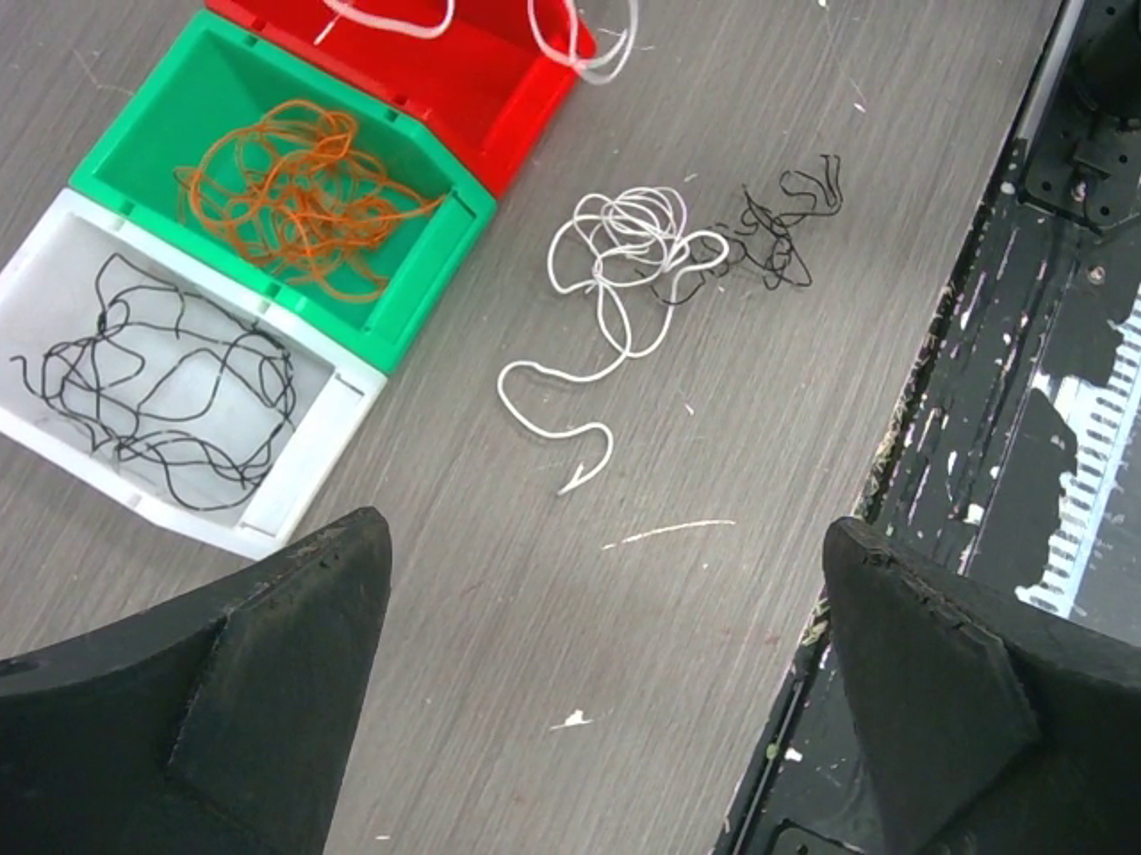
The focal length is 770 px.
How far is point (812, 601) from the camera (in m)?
0.45
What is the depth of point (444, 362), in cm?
46.5
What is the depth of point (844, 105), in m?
0.50
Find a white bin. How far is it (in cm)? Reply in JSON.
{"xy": [36, 310], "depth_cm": 39.6}
